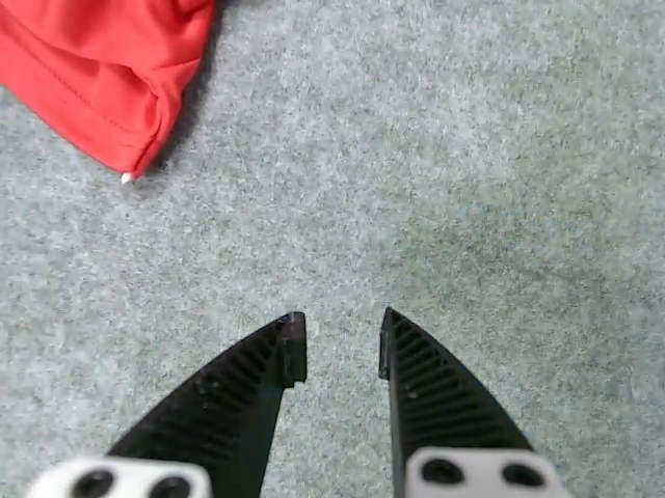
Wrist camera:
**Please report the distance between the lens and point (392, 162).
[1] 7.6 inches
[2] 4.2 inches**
1

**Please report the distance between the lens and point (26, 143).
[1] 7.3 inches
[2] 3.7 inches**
1

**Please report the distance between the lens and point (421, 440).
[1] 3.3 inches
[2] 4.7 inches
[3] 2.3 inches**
1

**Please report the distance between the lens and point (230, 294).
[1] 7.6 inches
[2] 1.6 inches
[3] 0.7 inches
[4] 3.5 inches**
1

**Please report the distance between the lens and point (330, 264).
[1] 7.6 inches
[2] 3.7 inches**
1

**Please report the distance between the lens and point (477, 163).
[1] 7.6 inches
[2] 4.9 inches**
1

